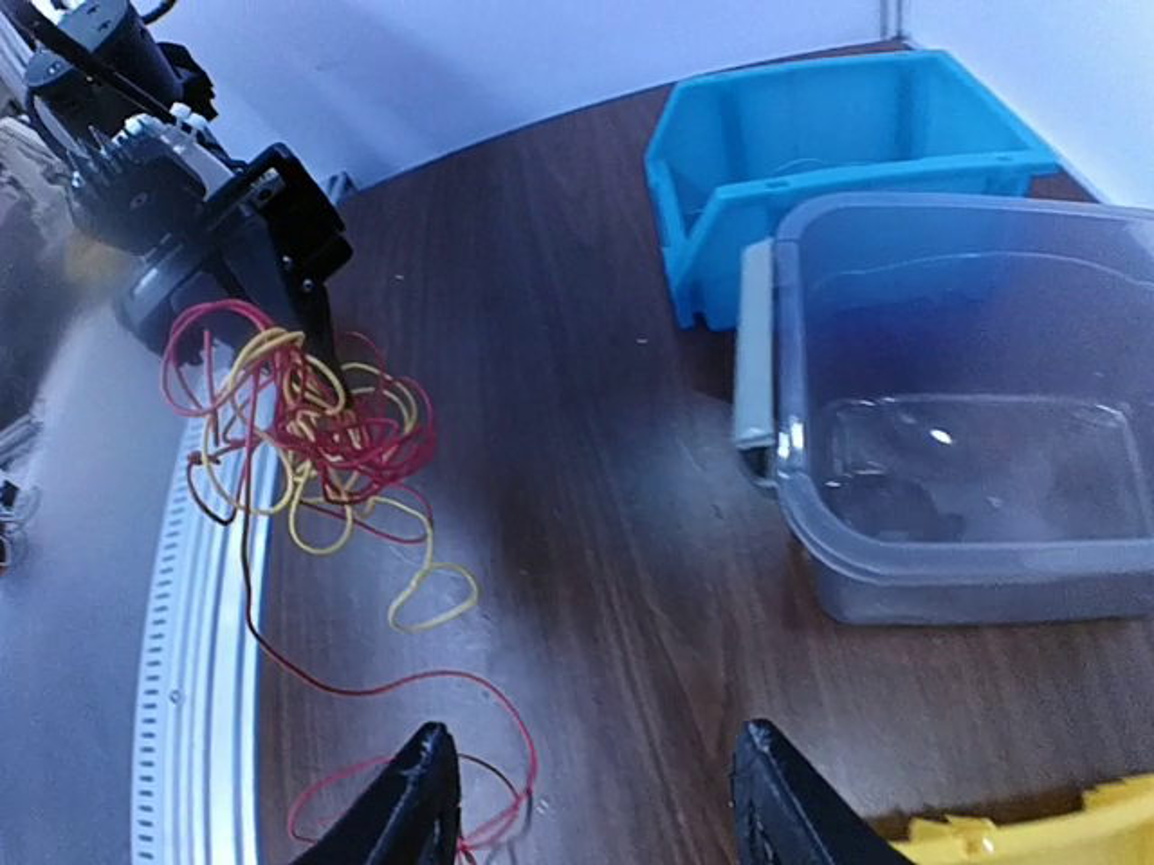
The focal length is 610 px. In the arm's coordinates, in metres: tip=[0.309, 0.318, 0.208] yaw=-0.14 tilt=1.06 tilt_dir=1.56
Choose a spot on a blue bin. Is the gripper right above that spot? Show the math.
Blue bin: pixel (751, 143)
Where the gripper would land: (692, 790)
Offset right in the picture ≈ 0.094 m
Offset up in the picture ≈ 0.393 m
Picture right, in the arm's axes = (cos(yaw), sin(yaw)) = (cos(-0.14), sin(-0.14)) = (0.990, -0.140)
Picture up, in the arm's axes = (-sin(yaw), cos(yaw)) = (0.140, 0.990)
Move = offset right × picture right + offset up × picture up = 0.094 × (0.990, -0.140) + 0.393 × (0.140, 0.990) = (0.148, 0.376) m
Target = tip + move = (0.309, 0.318) + (0.148, 0.376) = (0.457, 0.694) m
Distance to move = √(0.148² + 0.376²) = 0.404 m
Lined up (within 0.02 m)? 0.404 ≥ 0.02, so no
